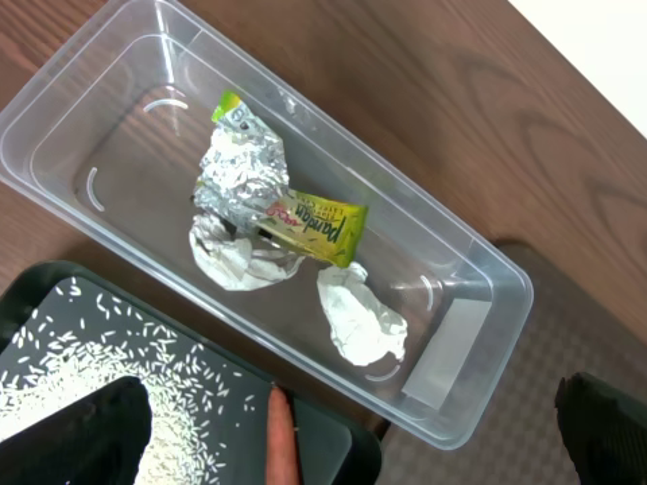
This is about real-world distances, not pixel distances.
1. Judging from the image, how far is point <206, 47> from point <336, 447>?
about 30 cm
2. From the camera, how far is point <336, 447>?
about 35 cm
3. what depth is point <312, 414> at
about 35 cm
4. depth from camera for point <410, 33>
about 41 cm
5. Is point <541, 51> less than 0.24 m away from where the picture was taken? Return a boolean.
false
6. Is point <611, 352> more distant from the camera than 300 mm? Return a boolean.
true
